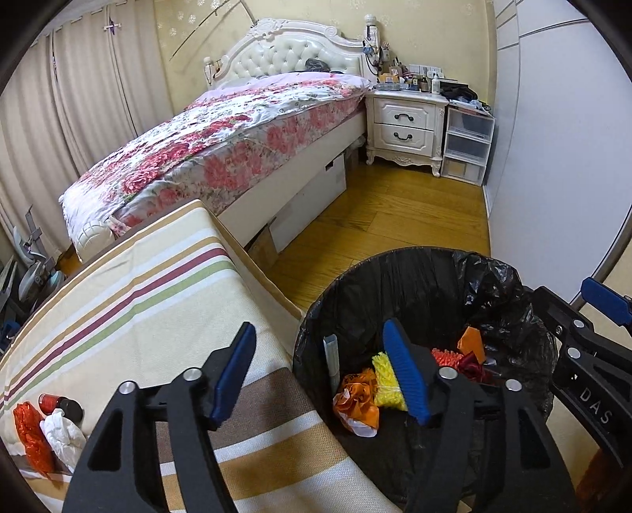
What distance separates pixel <390, 313> from the camera in centimeters? Leave out the unit.
26.6
Is pixel <250, 261> or is pixel <430, 94> the farther one from the camera?
pixel <430, 94>
What distance is pixel <247, 428> from the camera at in centimeters? Leave out the unit.
10.2
I'd like the distance from the camera to pixel <320, 145>. Measure in centimeters. Leave out the unit.
105.0
Which is more close to camera, pixel <371, 384> or pixel <371, 197>?
pixel <371, 384>
Estimate the distance that separates pixel <250, 261> and pixel <390, 313>. Measure in centimeters. Leave out the unit.
22.4
